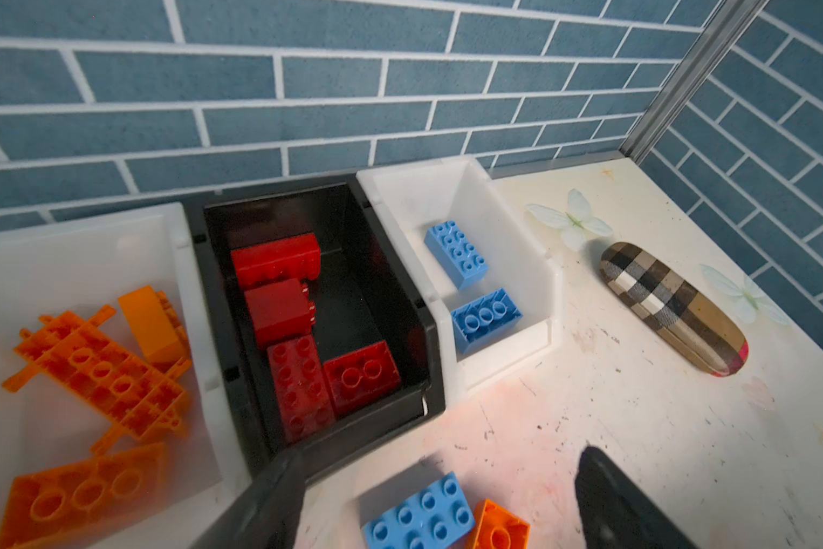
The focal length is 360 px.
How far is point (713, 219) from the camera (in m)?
0.568
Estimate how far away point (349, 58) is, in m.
0.312
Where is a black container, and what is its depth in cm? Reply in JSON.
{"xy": [366, 296], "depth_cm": 31.3}
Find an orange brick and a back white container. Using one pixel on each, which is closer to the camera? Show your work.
Orange brick: pixel (495, 527), depth ≈ 22.6 cm
Back white container: pixel (420, 194), depth ≈ 34.8 cm
Comparison: 22.6 < 34.8
Closer: orange brick
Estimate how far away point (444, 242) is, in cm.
35.3
